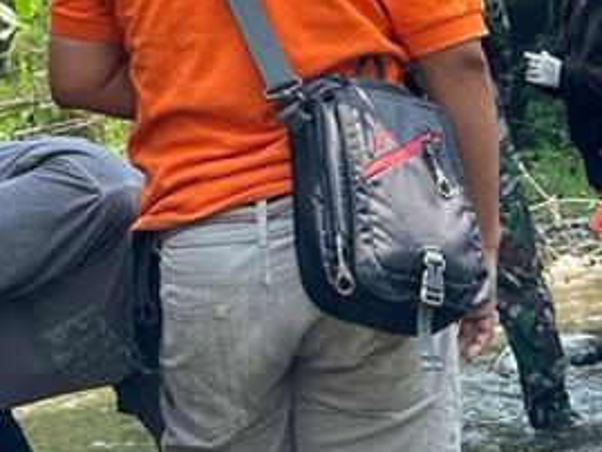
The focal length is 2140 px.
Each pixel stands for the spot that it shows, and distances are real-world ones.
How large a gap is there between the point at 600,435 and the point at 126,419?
194 centimetres

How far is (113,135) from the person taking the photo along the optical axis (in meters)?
15.6

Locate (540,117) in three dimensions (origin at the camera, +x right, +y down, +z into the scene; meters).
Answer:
(1.96, -0.90, 17.86)

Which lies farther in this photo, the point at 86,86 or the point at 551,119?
the point at 551,119

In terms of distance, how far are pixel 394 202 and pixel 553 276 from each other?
29.6 ft

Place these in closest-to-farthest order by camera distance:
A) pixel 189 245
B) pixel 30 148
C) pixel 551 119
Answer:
1. pixel 189 245
2. pixel 30 148
3. pixel 551 119

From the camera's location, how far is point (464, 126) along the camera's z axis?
3530mm

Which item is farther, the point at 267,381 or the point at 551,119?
the point at 551,119

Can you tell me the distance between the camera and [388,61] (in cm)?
351

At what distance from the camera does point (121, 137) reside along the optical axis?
15.4 metres

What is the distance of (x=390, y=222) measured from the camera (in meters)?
3.31

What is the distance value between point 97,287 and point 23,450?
495 mm

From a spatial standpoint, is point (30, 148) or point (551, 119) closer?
point (30, 148)

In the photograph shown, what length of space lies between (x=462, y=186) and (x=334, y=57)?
293mm

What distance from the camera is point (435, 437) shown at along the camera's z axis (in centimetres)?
353

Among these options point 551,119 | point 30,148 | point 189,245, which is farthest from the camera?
point 551,119

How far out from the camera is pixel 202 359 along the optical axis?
134 inches

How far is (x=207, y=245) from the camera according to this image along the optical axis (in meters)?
3.39

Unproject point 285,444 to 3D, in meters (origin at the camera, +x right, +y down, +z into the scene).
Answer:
(-0.03, 0.36, 3.54)

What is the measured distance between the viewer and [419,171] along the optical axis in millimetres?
3386

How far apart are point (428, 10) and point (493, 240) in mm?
432

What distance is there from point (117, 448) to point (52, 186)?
3899 mm

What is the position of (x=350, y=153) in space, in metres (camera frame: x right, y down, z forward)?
(0.07, -0.11, 3.30)
